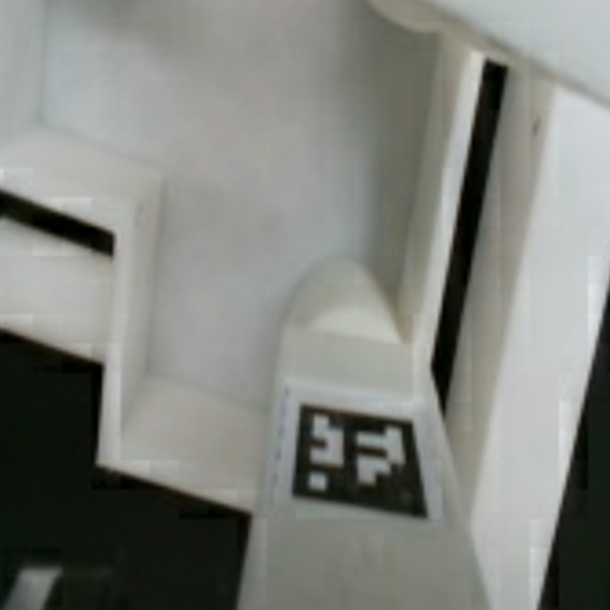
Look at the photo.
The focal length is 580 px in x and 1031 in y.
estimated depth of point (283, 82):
0.146 m.
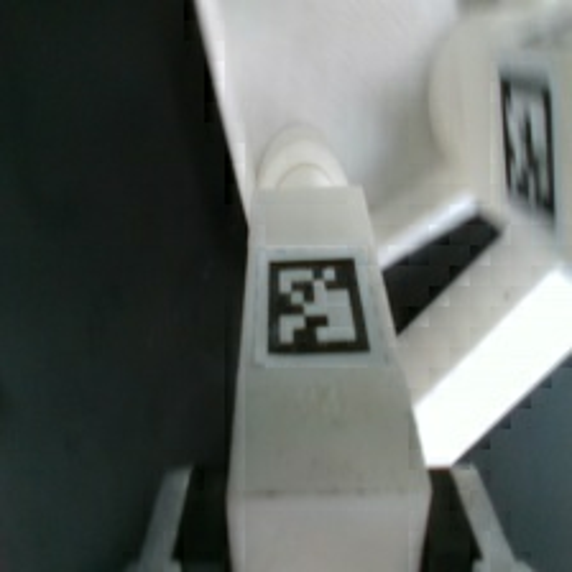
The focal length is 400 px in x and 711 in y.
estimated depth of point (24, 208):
0.150 m.
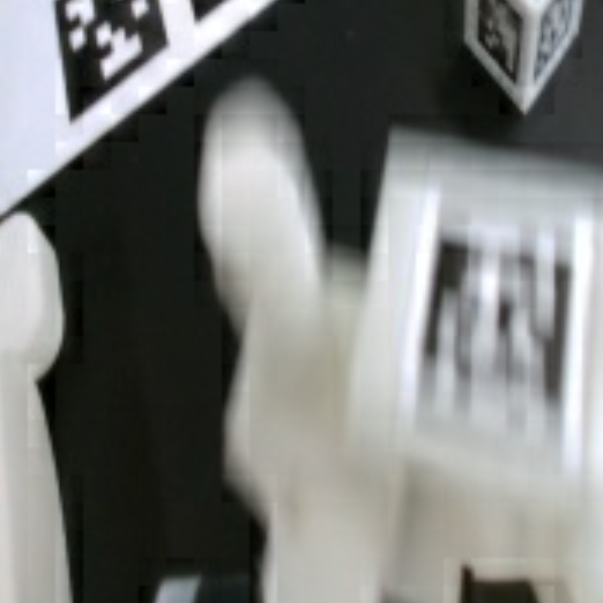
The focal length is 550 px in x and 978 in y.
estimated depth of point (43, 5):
0.280 m.
